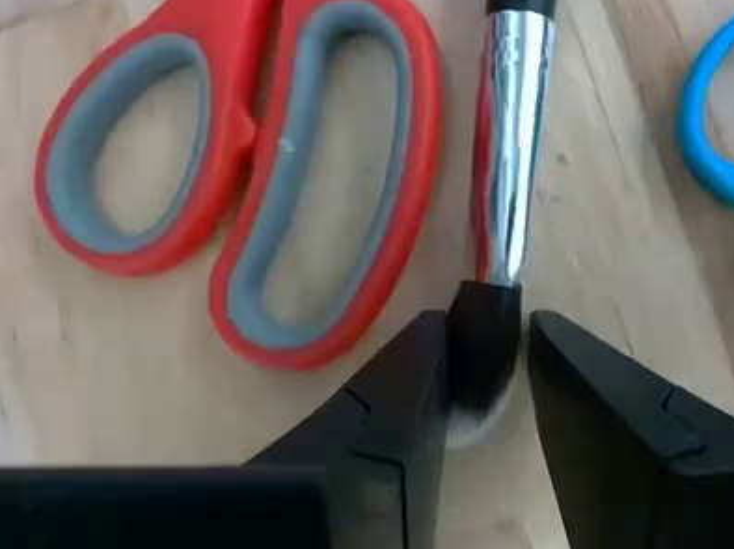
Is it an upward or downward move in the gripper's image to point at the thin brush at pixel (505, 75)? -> Go up.
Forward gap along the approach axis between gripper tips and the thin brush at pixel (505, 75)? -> 1.0 centimetres in the pointing direction.
